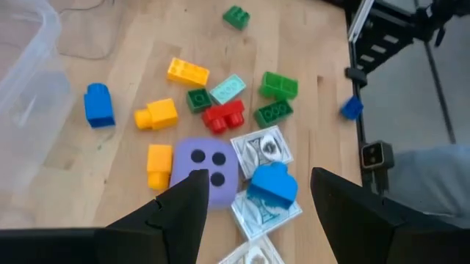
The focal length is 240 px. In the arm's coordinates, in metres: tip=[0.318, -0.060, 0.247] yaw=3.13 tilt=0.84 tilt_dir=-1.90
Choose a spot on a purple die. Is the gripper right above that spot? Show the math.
Purple die: at (206, 153)
Where the gripper would land: (185, 222)
Gap right in the image ≈ 0.008 m
Gap up in the image ≈ 0.072 m
Image right, in the arm's axes = (cos(yaw), sin(yaw)) = (cos(3.13), sin(3.13)) = (-1.000, 0.012)
Image up, in the arm's axes = (-sin(yaw), cos(yaw)) = (-0.012, -1.000)
Move = gap right × image right + gap up × image up = 0.008 × (-1.000, 0.012) + 0.072 × (-0.012, -1.000) = (-0.009, -0.072) m
New position = tip + move = (0.318, -0.060) + (-0.009, -0.072) = (0.309, -0.132) m
Length of the move = √((-0.009)² + (-0.072)²) = 0.073 m
Lined up (within 0.02 m)? 0.073 ≥ 0.02, so no
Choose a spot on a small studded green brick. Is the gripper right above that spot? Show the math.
Small studded green brick: at (198, 100)
Where the gripper would land: (185, 222)
Gap right in the image ≈ 0.002 m
Gap up in the image ≈ 0.185 m
Image right, in the arm's axes = (cos(yaw), sin(yaw)) = (cos(3.13), sin(3.13)) = (-1.000, 0.012)
Image up, in the arm's axes = (-sin(yaw), cos(yaw)) = (-0.012, -1.000)
Move = gap right × image right + gap up × image up = 0.002 × (-1.000, 0.012) + 0.185 × (-0.012, -1.000) = (-0.004, -0.185) m
New position = tip + move = (0.318, -0.060) + (-0.004, -0.185) = (0.314, -0.245) m
Length of the move = √((-0.004)² + (-0.185)²) = 0.185 m
Lined up (within 0.02 m)? 0.185 ≥ 0.02, so no
